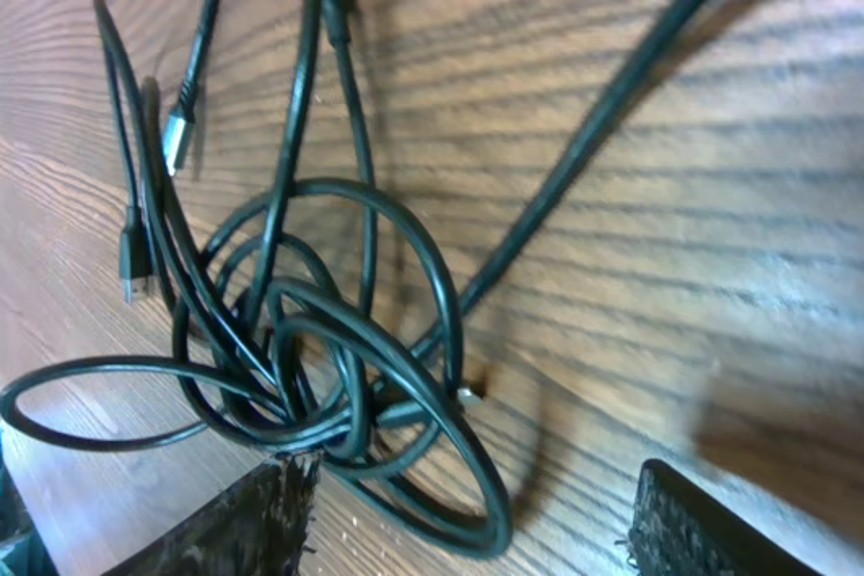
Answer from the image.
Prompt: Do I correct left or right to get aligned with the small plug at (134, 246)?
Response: Left

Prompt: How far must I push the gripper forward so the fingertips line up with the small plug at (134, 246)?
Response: 18.2 cm

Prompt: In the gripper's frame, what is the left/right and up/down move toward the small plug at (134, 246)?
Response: Left 17.9 cm, down 2.1 cm

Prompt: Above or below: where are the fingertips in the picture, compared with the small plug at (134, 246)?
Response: Below

